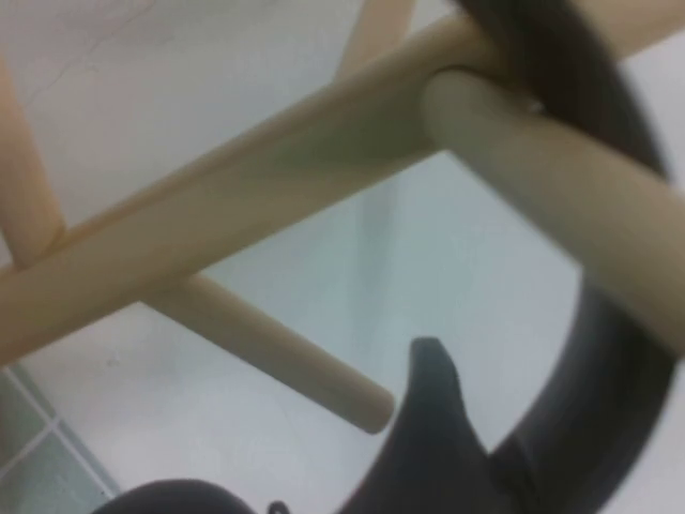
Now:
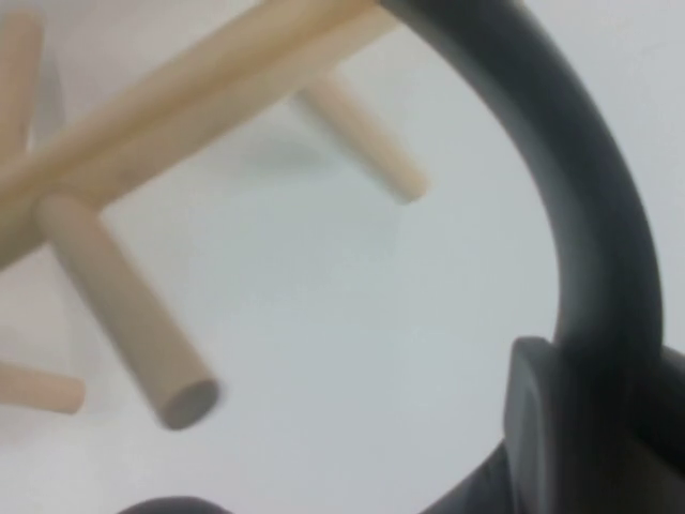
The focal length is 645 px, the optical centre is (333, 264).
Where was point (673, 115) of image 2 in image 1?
out of view
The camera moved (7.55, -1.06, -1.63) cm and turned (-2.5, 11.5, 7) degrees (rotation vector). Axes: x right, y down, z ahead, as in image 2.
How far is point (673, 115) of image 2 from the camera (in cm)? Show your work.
Same point in image 1: out of view, so can't triangulate
Depth by eye ≈ 30.3 cm
